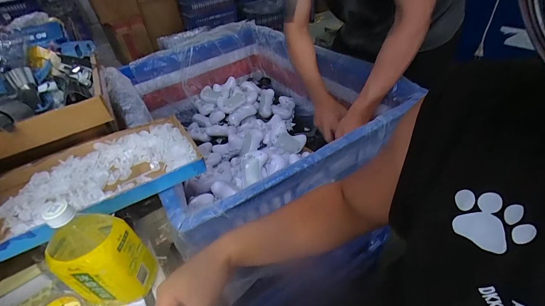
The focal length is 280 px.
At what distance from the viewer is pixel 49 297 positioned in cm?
45.2

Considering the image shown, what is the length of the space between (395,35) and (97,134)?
0.698 metres

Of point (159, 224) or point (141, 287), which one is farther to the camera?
point (159, 224)

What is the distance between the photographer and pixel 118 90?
0.804 metres

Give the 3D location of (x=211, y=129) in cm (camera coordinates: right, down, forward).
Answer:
(-22.4, -8.5, 100.8)

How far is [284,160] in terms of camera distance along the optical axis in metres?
0.740

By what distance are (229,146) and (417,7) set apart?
23.26 inches

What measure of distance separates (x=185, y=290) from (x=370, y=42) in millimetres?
834

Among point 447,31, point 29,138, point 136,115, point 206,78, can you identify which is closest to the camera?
point 29,138

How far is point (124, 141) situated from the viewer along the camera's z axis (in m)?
0.573

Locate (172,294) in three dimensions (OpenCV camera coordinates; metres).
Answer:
(-0.112, 0.159, 0.309)

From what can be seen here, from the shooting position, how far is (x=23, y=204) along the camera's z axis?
18.29 inches

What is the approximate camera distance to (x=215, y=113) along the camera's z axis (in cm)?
105.5

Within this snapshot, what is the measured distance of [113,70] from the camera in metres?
0.934

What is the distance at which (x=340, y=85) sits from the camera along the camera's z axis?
2.840 feet

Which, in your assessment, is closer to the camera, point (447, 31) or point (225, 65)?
point (447, 31)

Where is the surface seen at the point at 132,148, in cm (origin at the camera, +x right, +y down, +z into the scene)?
(-28.5, -0.9, 56.3)

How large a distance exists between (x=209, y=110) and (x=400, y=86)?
2.263 feet

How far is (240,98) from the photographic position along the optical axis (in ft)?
3.457

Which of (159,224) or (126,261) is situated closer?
(126,261)

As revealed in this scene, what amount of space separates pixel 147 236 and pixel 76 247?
0.143 m

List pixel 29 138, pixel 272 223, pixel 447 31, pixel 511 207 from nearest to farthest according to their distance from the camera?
pixel 511 207
pixel 272 223
pixel 29 138
pixel 447 31

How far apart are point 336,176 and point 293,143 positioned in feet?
0.841
